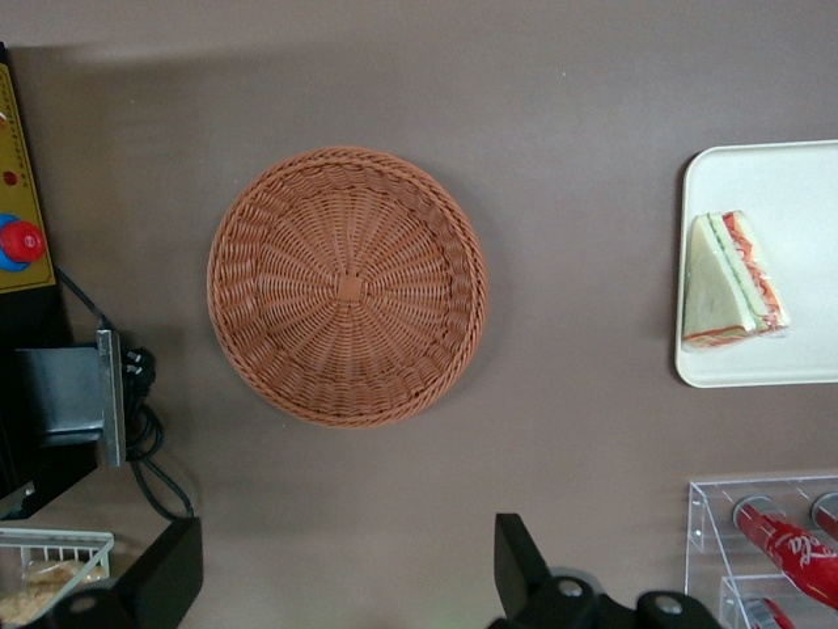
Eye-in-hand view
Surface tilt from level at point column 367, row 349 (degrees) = 1°
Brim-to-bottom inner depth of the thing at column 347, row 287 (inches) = 1.6 in
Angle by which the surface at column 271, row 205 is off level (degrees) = 47°
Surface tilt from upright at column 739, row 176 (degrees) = 89°
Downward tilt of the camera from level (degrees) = 80°
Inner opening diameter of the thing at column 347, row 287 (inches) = 10.8 in
